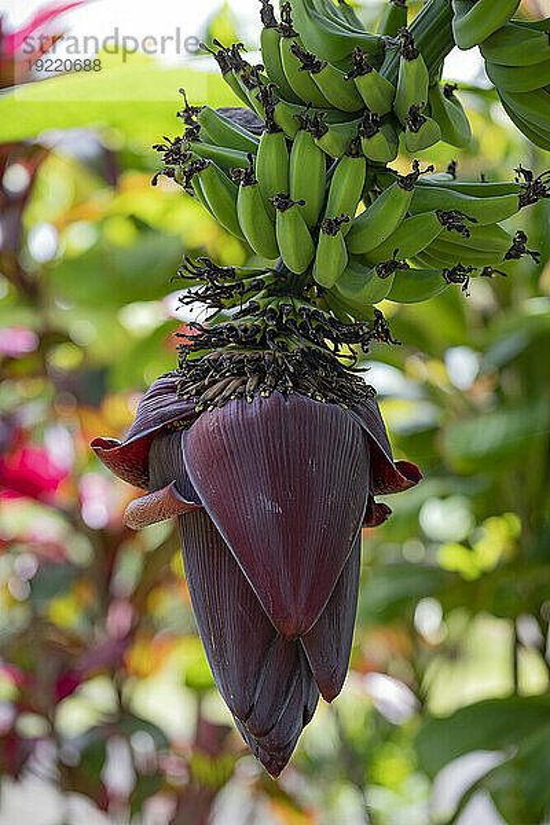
Is it the green banana seen at <465, 204> or the purple banana blossom seen at <266, 538> that's closer to the camera? Answer: the purple banana blossom
